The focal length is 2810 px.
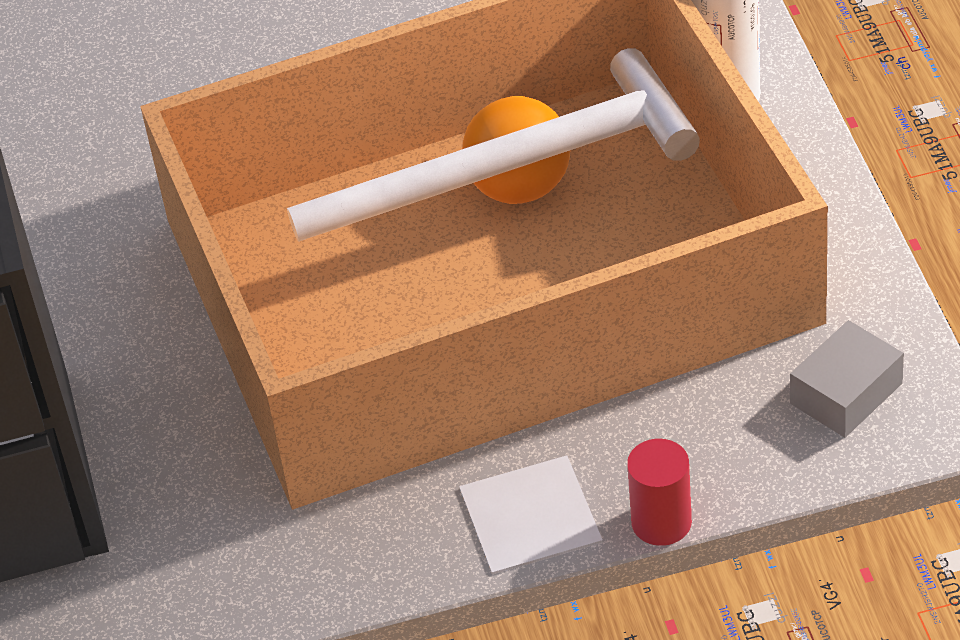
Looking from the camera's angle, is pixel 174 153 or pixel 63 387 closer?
pixel 63 387

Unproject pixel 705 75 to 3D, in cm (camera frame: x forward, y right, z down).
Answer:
(203.2, 16.3, -17.7)

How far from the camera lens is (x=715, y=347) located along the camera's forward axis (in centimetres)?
196.0

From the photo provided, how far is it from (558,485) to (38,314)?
384 millimetres

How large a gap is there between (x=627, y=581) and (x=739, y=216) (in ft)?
1.05

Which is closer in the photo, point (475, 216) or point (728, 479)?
point (728, 479)

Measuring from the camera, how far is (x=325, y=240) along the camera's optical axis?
207.8cm

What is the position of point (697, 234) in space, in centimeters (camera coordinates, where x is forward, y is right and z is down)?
(205.1, 15.9, -6.2)

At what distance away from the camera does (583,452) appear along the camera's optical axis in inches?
75.91

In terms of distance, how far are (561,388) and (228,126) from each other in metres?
0.33

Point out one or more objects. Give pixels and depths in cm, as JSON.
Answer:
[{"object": "hammer", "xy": [513, 151], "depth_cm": 200.4}, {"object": "cylinder", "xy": [659, 491], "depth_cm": 182.6}]

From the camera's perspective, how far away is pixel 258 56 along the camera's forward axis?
7.292 feet

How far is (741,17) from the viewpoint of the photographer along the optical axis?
2053 millimetres

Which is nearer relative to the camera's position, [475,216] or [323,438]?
[323,438]

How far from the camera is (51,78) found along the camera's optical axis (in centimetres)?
222.6

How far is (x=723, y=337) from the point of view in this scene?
1.96m

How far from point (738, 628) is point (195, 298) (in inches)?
34.04

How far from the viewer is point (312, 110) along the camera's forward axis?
6.786ft
